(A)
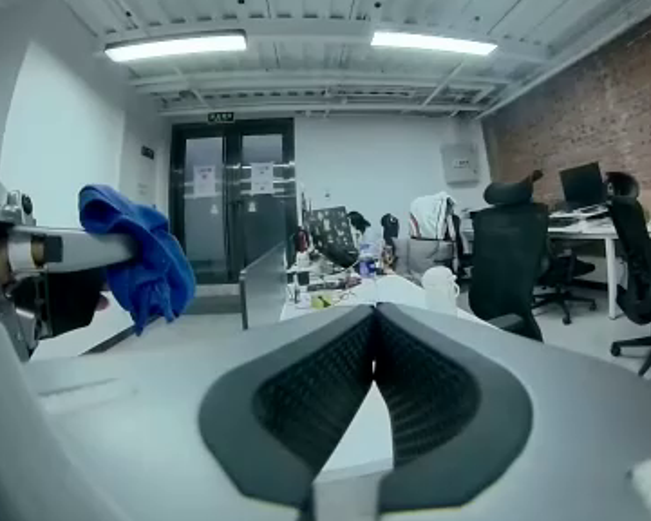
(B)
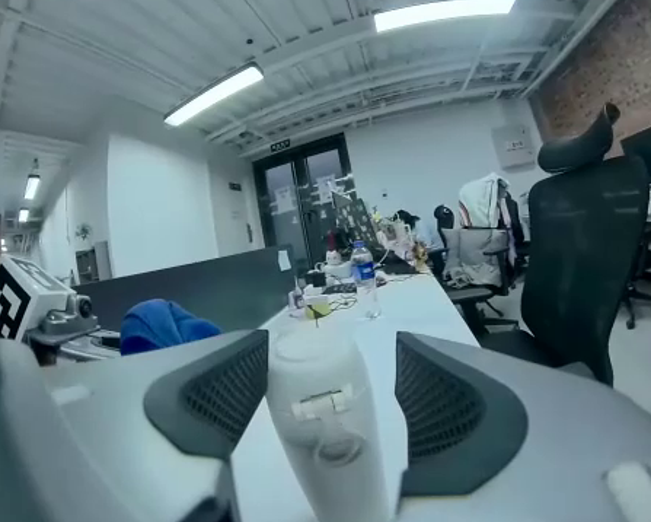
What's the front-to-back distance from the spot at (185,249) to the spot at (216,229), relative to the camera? ~1.7 feet
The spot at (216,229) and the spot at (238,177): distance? ~3.8 feet
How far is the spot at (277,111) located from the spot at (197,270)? ~9.3 feet
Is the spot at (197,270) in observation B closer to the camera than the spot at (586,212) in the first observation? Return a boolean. true
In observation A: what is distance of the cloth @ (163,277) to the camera ~0.8 feet
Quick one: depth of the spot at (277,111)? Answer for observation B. ~8.1 feet
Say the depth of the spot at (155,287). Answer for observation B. ~1.3 feet
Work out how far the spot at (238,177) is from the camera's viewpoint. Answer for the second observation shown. ~11.7 feet
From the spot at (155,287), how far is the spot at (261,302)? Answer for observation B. ~1.2 feet
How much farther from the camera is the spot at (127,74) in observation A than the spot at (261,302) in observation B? 5.4 feet
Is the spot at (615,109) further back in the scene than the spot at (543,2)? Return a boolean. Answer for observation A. true
